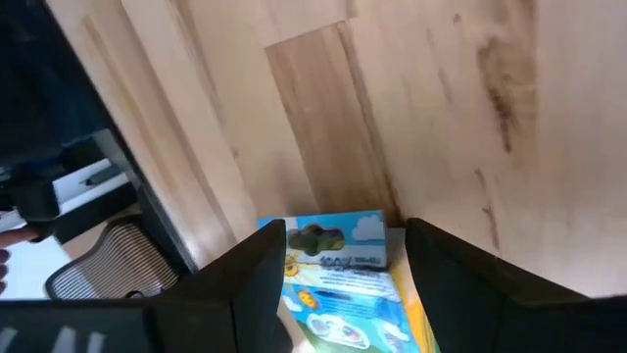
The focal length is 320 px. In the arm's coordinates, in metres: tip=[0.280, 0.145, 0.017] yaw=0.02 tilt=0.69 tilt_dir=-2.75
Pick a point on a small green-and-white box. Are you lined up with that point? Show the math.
Small green-and-white box: at (342, 284)
Going straight down, the gripper lands at: (364, 215)
Gap right in the picture ≈ 0.000 m
Gap up in the picture ≈ -0.025 m
Picture right, in the arm's axes = (cos(yaw), sin(yaw)) = (cos(0.02), sin(0.02)) = (1.000, 0.020)
Picture up, in the arm's axes = (-sin(yaw), cos(yaw)) = (-0.020, 1.000)
Move = gap right · picture right + gap up · picture up = 0.000 · (1.000, 0.020) + (-0.025) · (-0.020, 1.000) = (0.001, -0.025) m
Target = tip + move = (0.280, 0.145) + (0.001, -0.025) = (0.281, 0.120) m
Distance to move = √(0.001² + (-0.025)²) = 0.025 m
Lined up (within 0.02 m)? 0.025 ≥ 0.02, so no
